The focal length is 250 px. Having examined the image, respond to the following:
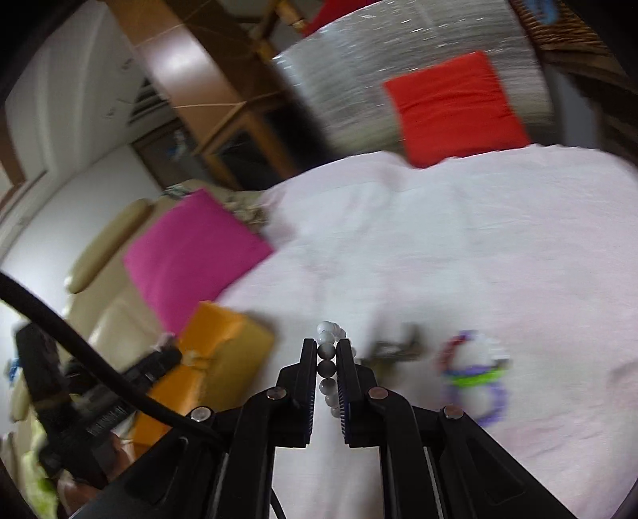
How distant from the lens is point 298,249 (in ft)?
1.779

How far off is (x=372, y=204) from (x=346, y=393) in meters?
0.487

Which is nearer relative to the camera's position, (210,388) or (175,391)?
(210,388)

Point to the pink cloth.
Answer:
(459, 248)

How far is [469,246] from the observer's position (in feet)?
0.895

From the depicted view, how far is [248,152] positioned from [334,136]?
37.9cm

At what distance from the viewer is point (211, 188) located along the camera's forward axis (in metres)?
1.016

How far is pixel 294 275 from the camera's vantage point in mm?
458

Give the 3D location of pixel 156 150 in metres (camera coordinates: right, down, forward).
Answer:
(-3.142, -2.475, 3.330)

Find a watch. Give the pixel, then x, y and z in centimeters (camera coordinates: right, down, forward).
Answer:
(395, 349), at (7.5, 7.0, 24.0)

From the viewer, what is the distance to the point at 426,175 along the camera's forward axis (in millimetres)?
507

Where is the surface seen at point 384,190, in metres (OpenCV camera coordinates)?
(0.137, -0.206, 0.515)

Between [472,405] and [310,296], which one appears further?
[310,296]

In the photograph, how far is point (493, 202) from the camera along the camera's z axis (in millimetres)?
308

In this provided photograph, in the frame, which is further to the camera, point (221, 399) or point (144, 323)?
point (144, 323)

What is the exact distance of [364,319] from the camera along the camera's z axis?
0.294 meters

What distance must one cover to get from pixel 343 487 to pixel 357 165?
67.0cm

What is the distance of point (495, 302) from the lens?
0.204m

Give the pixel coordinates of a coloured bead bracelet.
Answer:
(475,375)

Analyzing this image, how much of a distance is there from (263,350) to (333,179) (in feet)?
1.606
